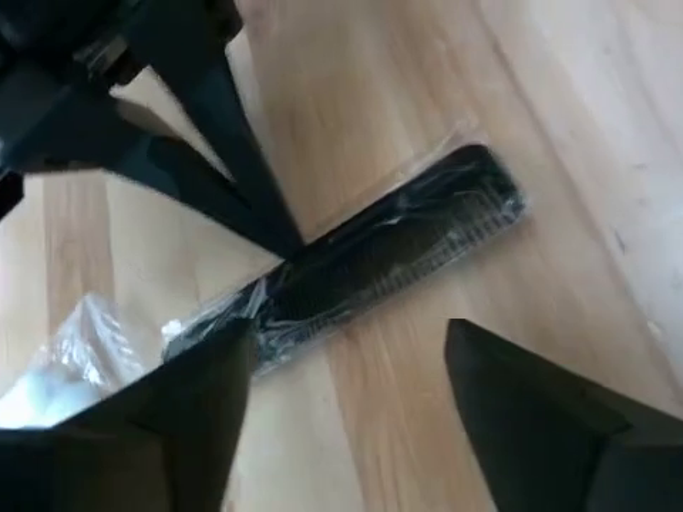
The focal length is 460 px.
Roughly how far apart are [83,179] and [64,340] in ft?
0.25

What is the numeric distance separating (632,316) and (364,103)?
94 mm

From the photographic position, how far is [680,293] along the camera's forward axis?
0.334ft

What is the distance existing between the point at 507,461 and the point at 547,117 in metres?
0.09

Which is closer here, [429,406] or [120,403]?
[120,403]

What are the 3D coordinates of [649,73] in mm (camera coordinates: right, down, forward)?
(72, -43, 114)

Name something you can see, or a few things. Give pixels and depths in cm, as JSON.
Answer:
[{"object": "comb", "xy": [404, 249], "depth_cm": 12.3}]

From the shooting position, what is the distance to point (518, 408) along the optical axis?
7.6cm

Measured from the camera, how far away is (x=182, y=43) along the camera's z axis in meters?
0.11

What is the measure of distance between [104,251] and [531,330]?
0.17 metres

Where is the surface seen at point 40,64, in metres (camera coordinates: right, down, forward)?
(-0.076, -0.048, 0.110)

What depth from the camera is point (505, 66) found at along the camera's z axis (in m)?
0.13

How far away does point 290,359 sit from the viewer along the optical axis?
0.454 ft

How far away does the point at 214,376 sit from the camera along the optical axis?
0.246 ft

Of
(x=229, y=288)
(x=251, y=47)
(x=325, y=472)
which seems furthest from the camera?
(x=251, y=47)

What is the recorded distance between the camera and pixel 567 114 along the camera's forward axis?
12.0cm

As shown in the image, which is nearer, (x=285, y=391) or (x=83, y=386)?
(x=285, y=391)

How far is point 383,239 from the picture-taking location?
0.13 m
